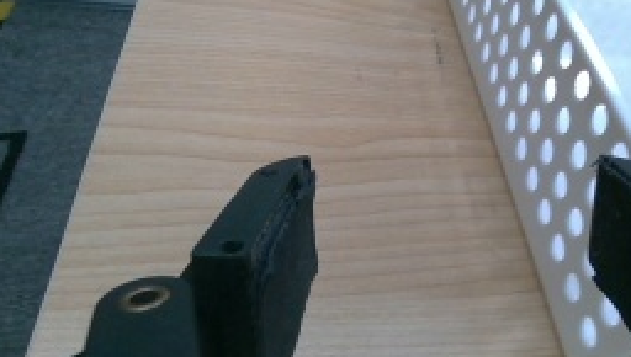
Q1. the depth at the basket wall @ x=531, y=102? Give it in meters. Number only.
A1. 0.194

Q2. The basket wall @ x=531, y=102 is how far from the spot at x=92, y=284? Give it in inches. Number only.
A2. 6.5

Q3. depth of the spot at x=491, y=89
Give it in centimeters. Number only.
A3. 23.4

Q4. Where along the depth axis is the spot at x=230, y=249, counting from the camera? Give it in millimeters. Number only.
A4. 73

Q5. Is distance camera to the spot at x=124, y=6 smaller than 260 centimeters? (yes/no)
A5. Yes

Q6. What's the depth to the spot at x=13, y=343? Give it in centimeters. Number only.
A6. 78.7

